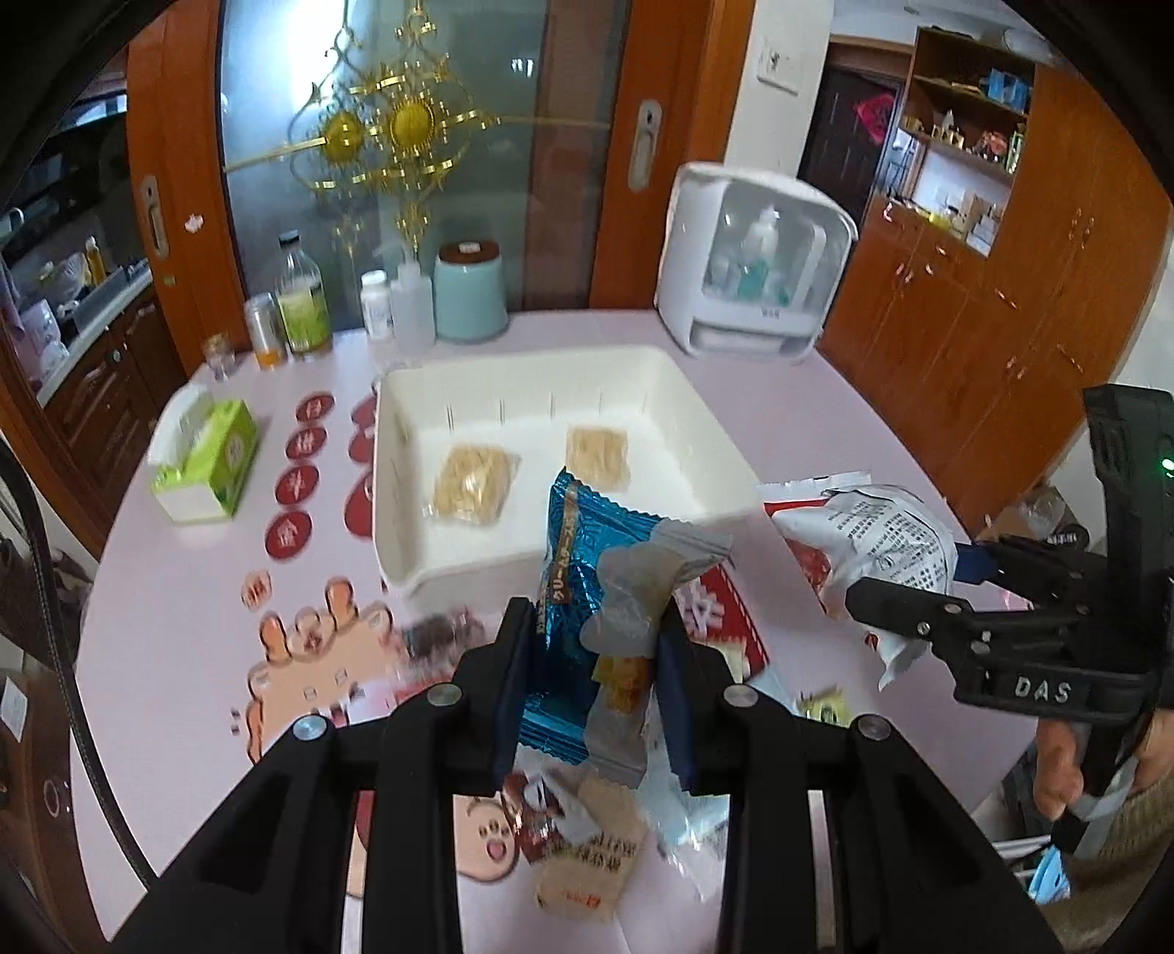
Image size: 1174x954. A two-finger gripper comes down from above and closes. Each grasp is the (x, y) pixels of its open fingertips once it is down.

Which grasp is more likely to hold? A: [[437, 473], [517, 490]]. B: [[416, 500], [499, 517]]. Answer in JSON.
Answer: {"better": "A", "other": "blocked"}

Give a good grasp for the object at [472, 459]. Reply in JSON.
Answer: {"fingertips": [[427, 509], [514, 485]]}

